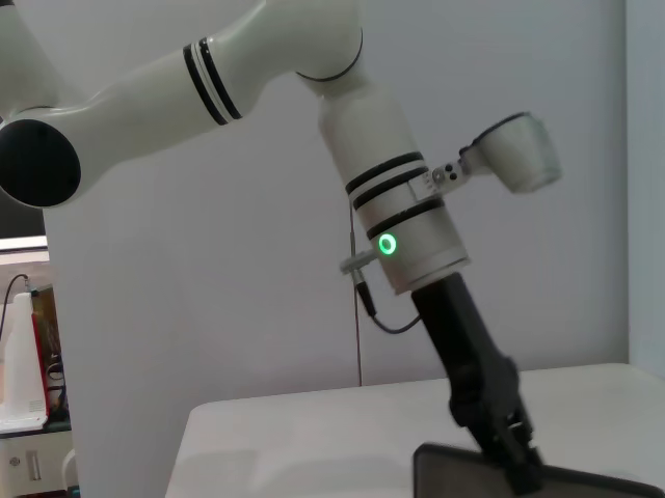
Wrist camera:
Q: I want to know how far pixel (453, 342) is from the camera. In centimeters, please.
A: 43.0 centimeters
Q: How far back from the lens is pixel (549, 328)? In centimeters, please.
A: 87.1 centimeters
Q: What's the depth of pixel (370, 320) in this frame? In centimeters, please.
A: 85.2 centimeters
Q: Q: distance between pixel (111, 451) and pixel (257, 134)? In centimeters, please.
A: 47.0 centimeters
Q: If I'm looking through this camera, how far away is pixel (257, 134)? In centimeters, please.
A: 80.3 centimeters
Q: Estimate depth: pixel (234, 419). In centimeters, please.
A: 76.6 centimeters
Q: Quick one: depth of pixel (111, 451)? In centimeters, please.
A: 85.7 centimeters
